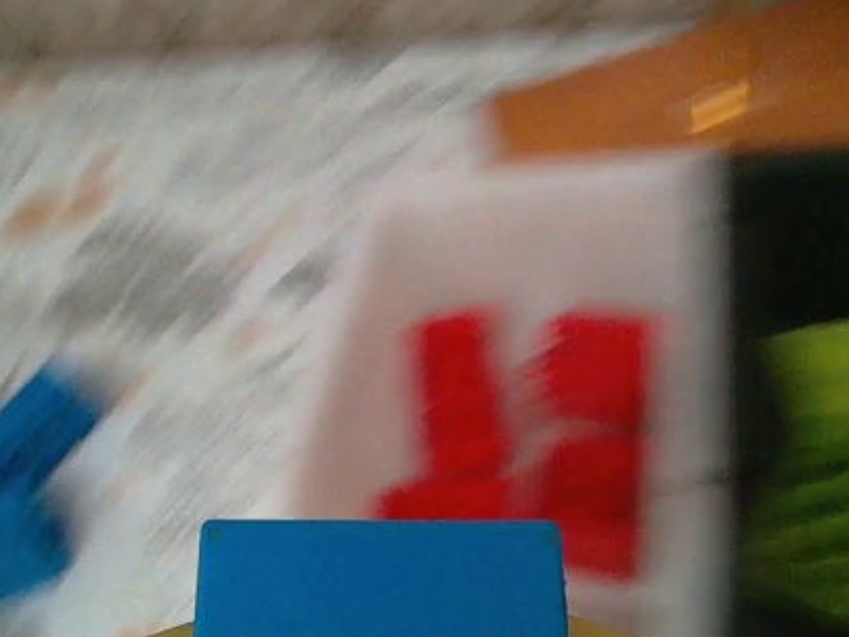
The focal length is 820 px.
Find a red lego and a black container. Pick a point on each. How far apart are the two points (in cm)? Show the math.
Red lego: pixel (592, 365), depth ≈ 28.5 cm
Black container: pixel (843, 233), depth ≈ 26.9 cm
Difference across the image ≈ 9.1 cm
Depth difference = 28.5 - 26.9 = 1.6 cm
Total distance = √(difference across the image² + depth difference²) = √(9.1² + 1.6²) = 9.2 cm
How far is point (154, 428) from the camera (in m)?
0.376
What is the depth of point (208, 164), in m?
0.496
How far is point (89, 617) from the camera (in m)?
0.323
